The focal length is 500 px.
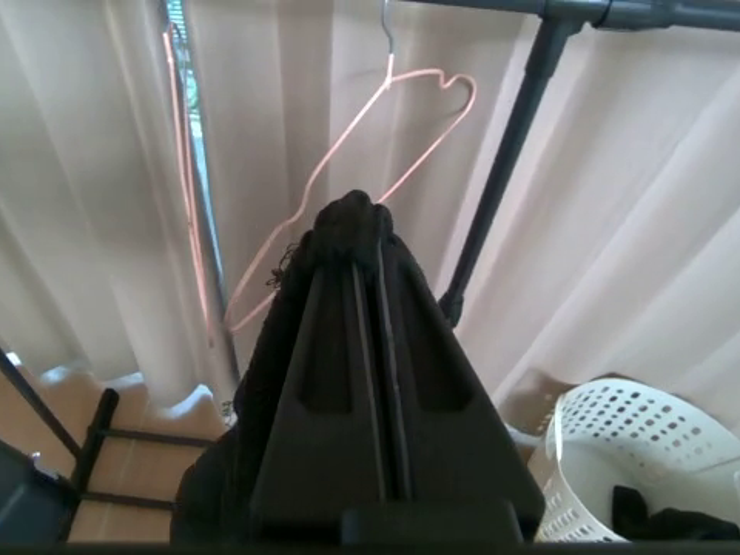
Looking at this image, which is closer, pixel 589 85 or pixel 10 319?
pixel 589 85

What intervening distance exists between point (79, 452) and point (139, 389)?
24.1 cm

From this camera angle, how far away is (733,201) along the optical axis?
735mm

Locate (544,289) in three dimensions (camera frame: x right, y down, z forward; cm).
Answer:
(30.7, 2.0, 91.6)

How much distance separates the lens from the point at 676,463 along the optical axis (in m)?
1.26

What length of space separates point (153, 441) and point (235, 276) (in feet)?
2.24

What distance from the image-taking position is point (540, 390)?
4.149 feet

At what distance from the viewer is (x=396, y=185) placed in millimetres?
812

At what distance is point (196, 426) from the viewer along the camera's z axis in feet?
4.42

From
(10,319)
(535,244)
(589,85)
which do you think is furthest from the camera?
(10,319)

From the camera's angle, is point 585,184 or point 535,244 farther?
point 535,244

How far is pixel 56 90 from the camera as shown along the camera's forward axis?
2.094 feet

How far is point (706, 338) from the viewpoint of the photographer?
1016 mm

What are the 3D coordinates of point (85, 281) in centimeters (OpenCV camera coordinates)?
(-60.1, 0.8, 101.2)

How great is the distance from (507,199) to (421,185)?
149 millimetres

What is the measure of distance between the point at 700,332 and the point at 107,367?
1365 millimetres

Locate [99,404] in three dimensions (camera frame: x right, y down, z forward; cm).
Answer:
(-75.1, 35.3, 133.1)

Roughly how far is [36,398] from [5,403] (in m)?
0.50

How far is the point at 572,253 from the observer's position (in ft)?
2.75

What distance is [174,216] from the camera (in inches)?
33.22

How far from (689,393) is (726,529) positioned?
29.2cm

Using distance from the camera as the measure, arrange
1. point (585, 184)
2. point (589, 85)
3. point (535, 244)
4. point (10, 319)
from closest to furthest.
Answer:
1. point (589, 85)
2. point (585, 184)
3. point (535, 244)
4. point (10, 319)
